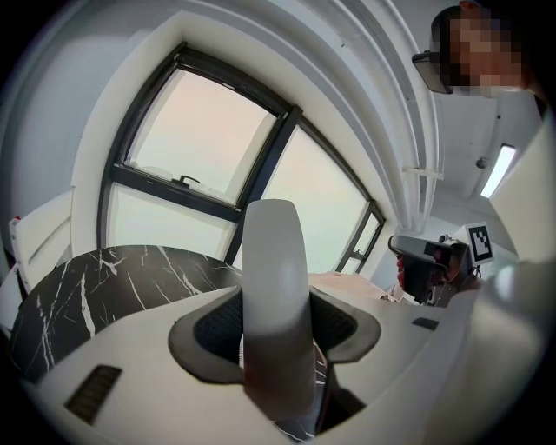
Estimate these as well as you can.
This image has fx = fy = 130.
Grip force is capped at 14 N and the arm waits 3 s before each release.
Camera-to-spot at pixel (221, 235) range?
Answer: 92.8 cm
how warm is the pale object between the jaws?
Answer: can't tell from a photo
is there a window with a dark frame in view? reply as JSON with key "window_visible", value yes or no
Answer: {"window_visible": "yes"}
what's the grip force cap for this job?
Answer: The grip force cap is 14 N.
Which one is less deep in the scene, the spot at pixel (265, 258) or the spot at pixel (338, 197)?
Answer: the spot at pixel (265, 258)
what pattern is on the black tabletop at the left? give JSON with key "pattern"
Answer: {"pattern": "white marble-like veins"}
Along the viewing direction, how far away is the spot at pixel (274, 262)?
Answer: 8.9 cm
what's the real distance the spot at pixel (274, 262) to the spot at pixel (272, 181)
Answer: 96.4 cm
